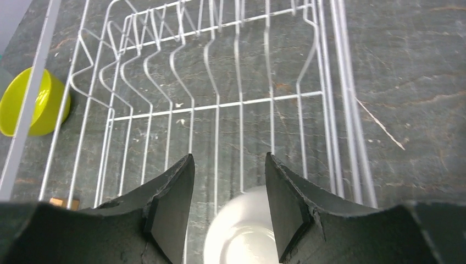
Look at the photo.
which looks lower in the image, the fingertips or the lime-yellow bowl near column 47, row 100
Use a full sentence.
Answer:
The fingertips are lower in the image.
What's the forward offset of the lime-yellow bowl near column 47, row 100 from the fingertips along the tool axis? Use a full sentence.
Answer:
The remaining forward travel before the fingers are even with the lime-yellow bowl near column 47, row 100 is 16.7 centimeters.
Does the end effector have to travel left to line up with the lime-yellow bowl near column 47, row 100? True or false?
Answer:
true
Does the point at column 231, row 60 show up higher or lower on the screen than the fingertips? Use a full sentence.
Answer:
In the image, the point at column 231, row 60 appears higher than the fingertips.
